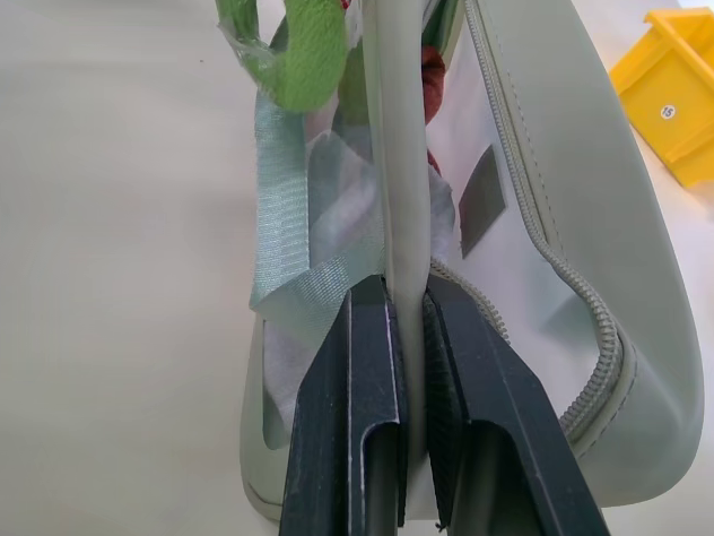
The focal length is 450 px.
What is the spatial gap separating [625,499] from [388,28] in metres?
0.102

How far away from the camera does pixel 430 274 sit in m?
0.082

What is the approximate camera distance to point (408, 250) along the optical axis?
8.0 cm

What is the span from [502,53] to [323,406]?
114mm

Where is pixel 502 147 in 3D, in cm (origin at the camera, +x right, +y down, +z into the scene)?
(3.8, -3.1, 11.5)

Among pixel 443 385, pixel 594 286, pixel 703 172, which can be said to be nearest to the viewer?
pixel 443 385

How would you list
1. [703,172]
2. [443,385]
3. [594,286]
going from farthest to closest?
[703,172] > [594,286] > [443,385]

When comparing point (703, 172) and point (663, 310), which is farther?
point (703, 172)

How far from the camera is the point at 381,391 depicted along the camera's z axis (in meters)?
0.062

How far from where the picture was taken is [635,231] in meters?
0.106

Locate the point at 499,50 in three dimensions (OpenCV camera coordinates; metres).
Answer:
(0.041, -0.063, 0.128)

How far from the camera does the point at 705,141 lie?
405 mm

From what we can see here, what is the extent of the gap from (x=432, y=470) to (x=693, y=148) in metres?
0.479

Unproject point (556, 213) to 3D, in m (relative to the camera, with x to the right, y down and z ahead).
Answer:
(0.047, -0.013, 0.105)

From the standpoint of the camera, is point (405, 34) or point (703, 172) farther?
point (703, 172)

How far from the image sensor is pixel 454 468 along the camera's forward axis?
62mm

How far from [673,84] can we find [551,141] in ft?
1.329

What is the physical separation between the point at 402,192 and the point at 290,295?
5.1 centimetres

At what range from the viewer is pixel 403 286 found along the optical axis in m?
0.079

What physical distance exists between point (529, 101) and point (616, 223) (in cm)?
4.0

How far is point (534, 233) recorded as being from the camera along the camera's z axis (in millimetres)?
102

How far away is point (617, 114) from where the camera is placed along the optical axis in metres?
0.124
